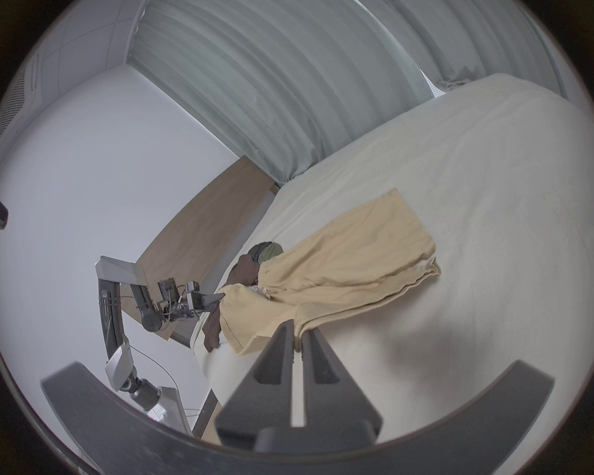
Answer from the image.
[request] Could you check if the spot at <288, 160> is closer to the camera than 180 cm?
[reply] Yes
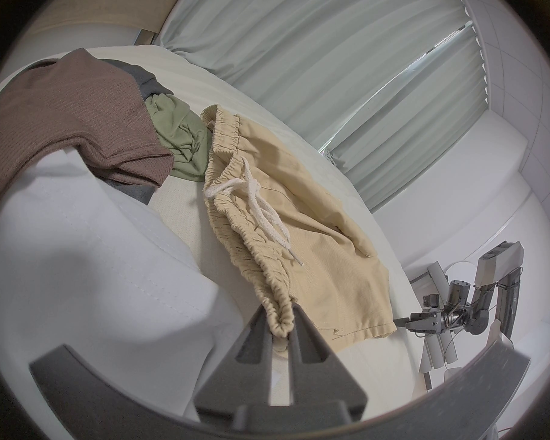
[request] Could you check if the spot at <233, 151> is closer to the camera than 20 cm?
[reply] Yes
